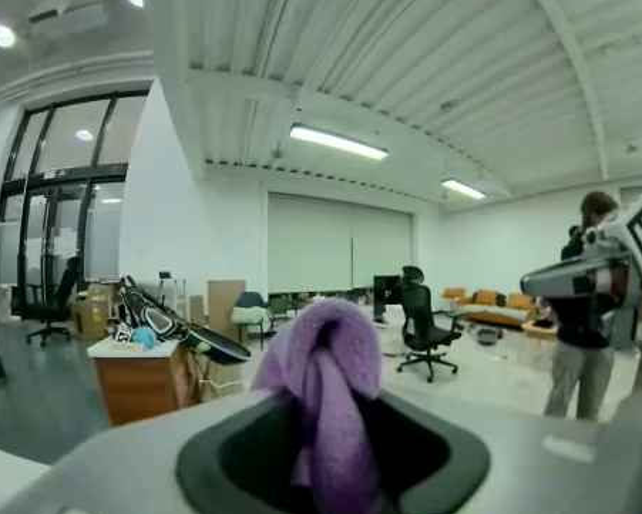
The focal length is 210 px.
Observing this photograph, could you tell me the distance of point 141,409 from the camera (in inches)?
27.20

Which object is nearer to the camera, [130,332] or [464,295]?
[130,332]

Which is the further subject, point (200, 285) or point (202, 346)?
point (200, 285)

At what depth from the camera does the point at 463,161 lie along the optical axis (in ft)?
9.052

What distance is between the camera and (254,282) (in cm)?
345.9

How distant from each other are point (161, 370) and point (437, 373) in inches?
97.36

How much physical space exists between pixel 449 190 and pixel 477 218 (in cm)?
104.1

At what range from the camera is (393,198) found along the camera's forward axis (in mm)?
4731

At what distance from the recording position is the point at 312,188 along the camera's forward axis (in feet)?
13.037

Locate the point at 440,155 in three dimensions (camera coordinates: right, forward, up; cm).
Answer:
(161.0, 260.2, 140.5)

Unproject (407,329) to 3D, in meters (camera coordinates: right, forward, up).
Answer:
(0.931, 2.115, -0.766)

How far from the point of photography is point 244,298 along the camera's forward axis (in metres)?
3.165

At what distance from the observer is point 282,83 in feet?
5.736

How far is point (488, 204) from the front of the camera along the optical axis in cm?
411.6

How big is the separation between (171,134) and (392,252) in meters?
4.946

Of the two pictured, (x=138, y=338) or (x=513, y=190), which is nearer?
(x=138, y=338)

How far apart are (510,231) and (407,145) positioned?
3.046 metres
